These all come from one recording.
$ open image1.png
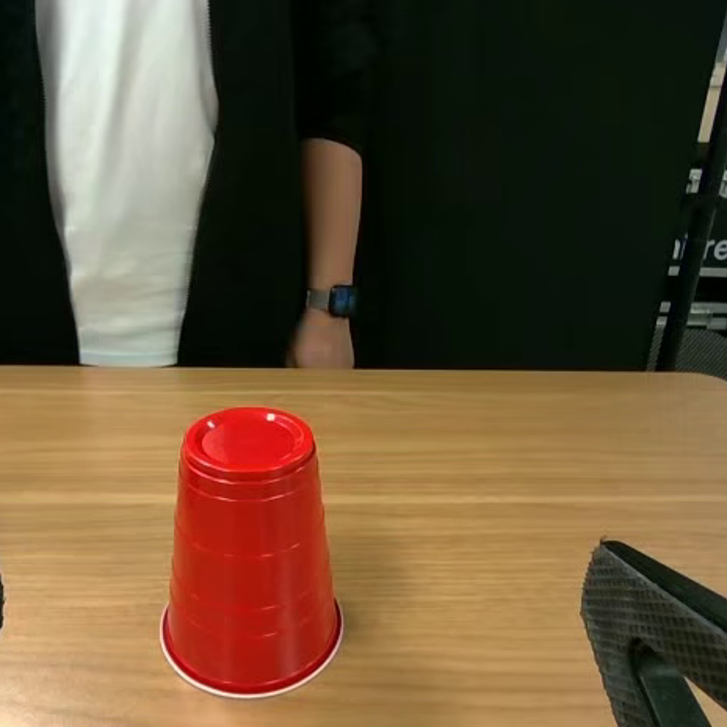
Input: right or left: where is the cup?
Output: left
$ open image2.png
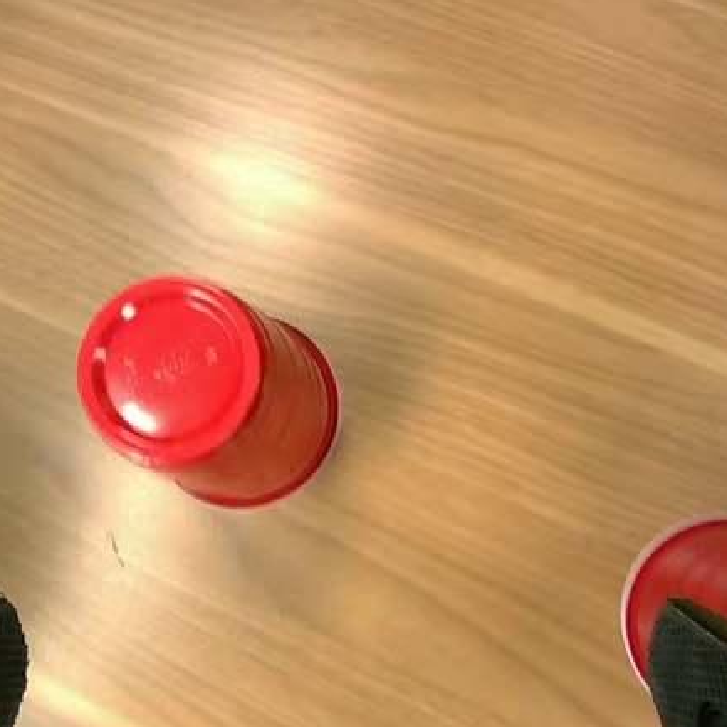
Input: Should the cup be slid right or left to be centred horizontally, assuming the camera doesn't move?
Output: right
